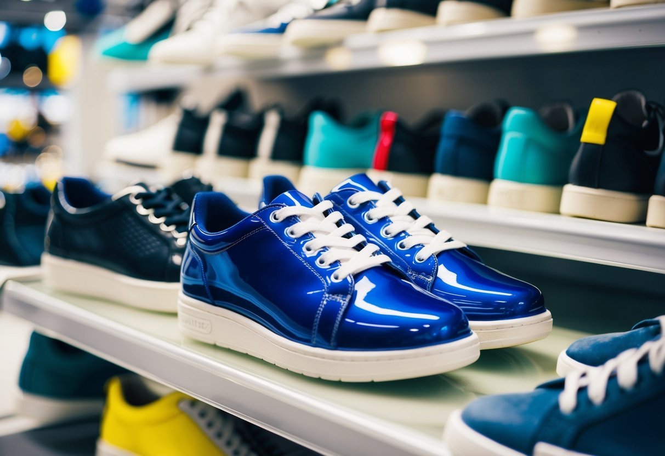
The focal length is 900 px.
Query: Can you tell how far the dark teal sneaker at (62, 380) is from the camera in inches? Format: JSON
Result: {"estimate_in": 40.2}
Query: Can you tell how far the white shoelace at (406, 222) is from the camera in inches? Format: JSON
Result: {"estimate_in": 28.9}
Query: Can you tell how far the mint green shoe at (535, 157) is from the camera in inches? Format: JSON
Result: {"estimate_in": 34.6}
